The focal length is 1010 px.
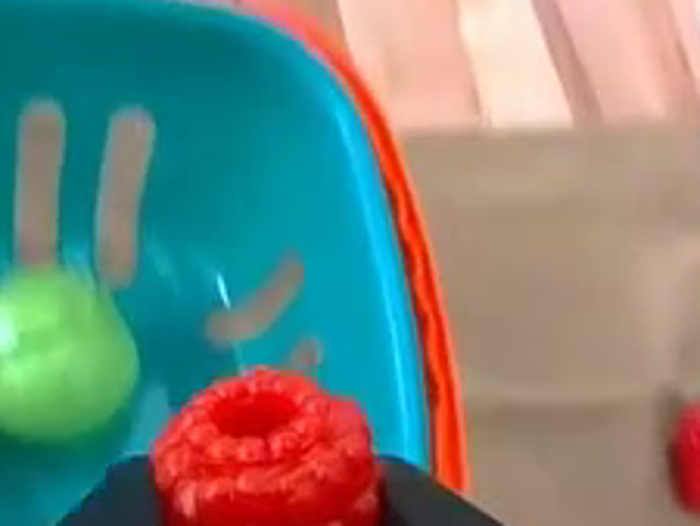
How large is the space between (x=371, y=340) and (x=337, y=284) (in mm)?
27

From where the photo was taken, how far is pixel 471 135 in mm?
402

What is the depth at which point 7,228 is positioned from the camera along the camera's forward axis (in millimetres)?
311

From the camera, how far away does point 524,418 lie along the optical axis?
0.35 m

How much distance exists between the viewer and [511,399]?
1.145ft

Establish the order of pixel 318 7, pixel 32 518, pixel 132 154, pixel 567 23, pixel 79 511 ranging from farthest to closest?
pixel 567 23 → pixel 318 7 → pixel 132 154 → pixel 32 518 → pixel 79 511

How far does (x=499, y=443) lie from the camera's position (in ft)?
1.11

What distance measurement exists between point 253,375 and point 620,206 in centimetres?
32.2

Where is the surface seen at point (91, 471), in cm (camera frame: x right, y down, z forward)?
(-7.7, 6.2, 28.9)

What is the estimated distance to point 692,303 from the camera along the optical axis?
0.39 meters

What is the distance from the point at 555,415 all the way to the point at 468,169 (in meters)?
0.10

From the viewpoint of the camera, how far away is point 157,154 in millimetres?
301

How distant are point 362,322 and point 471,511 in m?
0.17

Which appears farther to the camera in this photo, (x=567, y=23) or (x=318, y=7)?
(x=567, y=23)

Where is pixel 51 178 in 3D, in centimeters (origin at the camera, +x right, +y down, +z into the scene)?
(-9.2, -2.6, 30.3)

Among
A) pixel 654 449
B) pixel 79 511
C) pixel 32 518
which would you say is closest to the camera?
pixel 79 511

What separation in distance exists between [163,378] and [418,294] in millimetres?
97

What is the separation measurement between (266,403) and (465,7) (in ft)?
1.19

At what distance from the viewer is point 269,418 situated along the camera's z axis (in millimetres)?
101

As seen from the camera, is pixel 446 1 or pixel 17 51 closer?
pixel 17 51

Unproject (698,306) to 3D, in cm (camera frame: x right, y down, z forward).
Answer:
(12.5, 1.7, 39.2)

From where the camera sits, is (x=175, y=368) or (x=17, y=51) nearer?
(x=17, y=51)

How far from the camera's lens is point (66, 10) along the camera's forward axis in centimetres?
25.2
